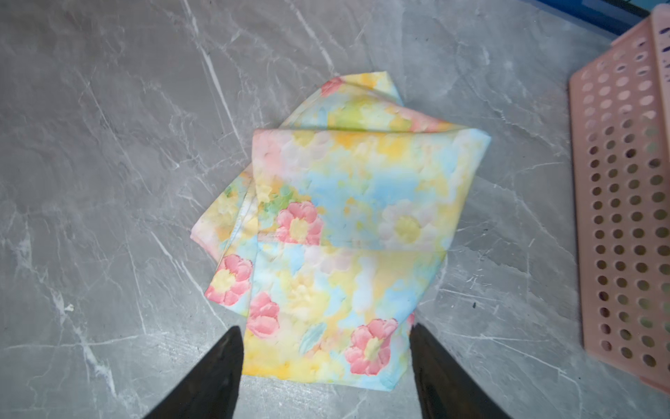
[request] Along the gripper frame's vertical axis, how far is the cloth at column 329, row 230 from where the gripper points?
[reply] Down: 2.5 centimetres
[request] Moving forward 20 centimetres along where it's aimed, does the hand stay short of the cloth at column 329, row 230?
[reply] Nope
